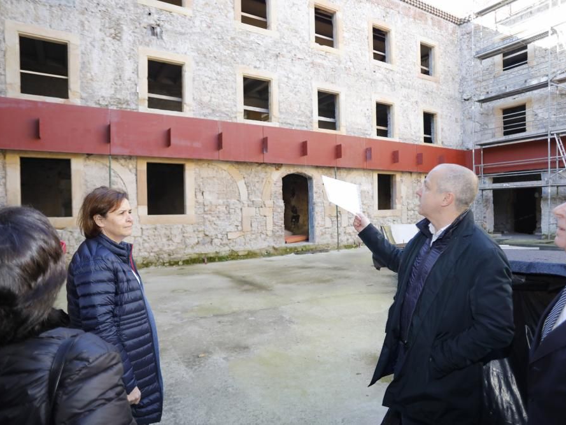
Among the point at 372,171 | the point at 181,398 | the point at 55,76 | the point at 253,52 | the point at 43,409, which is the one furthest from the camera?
the point at 372,171

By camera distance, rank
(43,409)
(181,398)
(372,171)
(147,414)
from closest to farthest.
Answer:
(43,409) < (147,414) < (181,398) < (372,171)

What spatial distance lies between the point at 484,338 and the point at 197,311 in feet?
13.5

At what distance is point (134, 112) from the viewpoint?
8562 mm

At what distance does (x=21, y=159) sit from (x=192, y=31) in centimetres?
813

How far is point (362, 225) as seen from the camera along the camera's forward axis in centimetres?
230

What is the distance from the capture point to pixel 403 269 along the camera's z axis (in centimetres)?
197

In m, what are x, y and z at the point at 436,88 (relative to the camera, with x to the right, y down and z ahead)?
(6.27, -5.09, 14.50)

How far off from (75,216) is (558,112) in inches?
618

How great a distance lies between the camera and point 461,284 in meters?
1.67

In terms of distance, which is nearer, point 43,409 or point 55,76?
point 43,409

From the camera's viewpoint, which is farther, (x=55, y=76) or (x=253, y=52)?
(x=253, y=52)

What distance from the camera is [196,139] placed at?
30.5 feet

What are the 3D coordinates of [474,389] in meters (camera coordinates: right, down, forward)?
(0.91, 0.84, 1.69)

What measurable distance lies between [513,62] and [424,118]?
4155 mm

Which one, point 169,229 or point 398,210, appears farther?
point 398,210

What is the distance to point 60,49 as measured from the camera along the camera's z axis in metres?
11.4

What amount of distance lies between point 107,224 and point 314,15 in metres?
11.8

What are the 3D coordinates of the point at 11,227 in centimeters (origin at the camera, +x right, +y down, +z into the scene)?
(-72, 4, 90)

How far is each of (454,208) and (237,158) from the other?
845 centimetres

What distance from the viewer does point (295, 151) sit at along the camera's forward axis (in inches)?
427

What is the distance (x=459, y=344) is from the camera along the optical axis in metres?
1.59

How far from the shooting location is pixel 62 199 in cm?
1285
